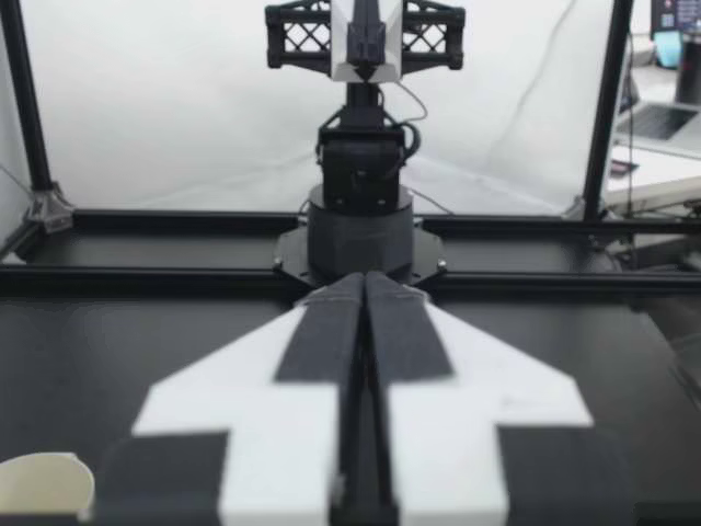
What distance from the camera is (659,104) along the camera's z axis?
4.603 ft

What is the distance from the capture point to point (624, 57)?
853mm

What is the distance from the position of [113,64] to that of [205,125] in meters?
0.132

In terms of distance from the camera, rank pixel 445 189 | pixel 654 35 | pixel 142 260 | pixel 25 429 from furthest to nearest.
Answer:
pixel 654 35 > pixel 445 189 > pixel 142 260 > pixel 25 429

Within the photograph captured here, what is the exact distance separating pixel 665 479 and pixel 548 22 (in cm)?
61.0

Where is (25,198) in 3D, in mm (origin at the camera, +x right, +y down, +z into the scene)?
(-416, -72, 837)

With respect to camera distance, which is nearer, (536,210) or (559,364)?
(559,364)

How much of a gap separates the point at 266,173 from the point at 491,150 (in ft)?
1.039

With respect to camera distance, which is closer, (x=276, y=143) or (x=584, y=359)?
(x=584, y=359)

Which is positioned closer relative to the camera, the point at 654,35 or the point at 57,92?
the point at 57,92

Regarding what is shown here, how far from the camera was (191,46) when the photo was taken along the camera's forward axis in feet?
2.848

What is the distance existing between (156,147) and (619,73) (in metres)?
0.594

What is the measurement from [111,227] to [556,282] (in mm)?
545

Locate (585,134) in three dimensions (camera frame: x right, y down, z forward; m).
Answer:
(0.278, -0.163, 0.912)

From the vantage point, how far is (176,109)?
2.948 ft

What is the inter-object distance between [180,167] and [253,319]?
1.061 feet

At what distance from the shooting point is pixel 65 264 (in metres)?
0.789

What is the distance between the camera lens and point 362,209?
2.412 feet

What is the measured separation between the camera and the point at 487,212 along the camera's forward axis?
0.985 meters

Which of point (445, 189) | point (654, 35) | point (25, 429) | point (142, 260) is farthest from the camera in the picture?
point (654, 35)

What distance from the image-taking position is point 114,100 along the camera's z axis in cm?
87.8

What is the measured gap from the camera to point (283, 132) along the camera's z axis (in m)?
0.937

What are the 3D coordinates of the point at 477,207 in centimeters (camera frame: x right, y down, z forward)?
(15.0, -7.3, 100.6)
